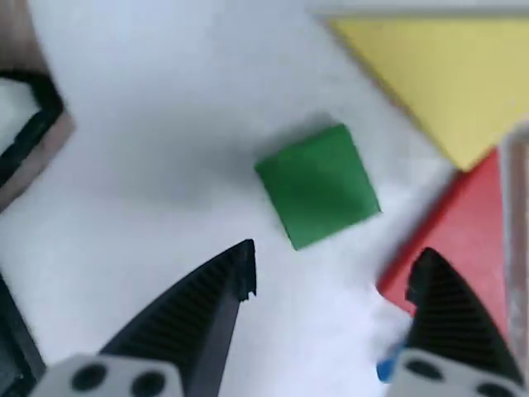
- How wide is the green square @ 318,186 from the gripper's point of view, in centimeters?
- Approximately 3.5 cm
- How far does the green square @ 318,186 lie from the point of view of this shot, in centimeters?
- Approximately 13.4 cm
